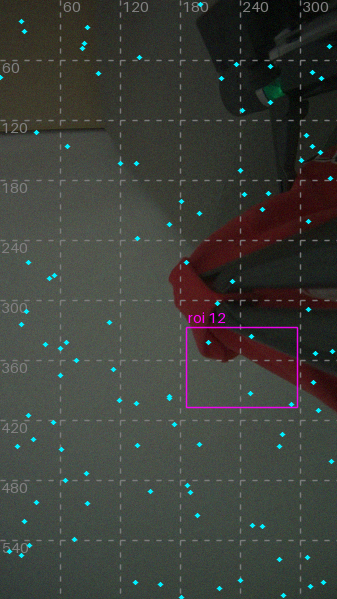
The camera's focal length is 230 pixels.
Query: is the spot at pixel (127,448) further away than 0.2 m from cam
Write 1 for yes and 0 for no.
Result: 1
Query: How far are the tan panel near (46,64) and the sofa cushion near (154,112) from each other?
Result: 0.782 m.
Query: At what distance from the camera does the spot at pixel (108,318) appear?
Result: 0.636 m.
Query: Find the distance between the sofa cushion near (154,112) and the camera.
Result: 0.602 m.
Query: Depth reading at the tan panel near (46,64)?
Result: 0.911 m.
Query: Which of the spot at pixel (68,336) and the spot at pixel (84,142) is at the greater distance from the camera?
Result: The spot at pixel (84,142).
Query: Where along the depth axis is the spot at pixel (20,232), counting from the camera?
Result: 0.756 m.
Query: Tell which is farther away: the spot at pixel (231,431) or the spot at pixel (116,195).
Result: The spot at pixel (116,195).
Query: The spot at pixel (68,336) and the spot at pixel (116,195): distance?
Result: 0.655 m.
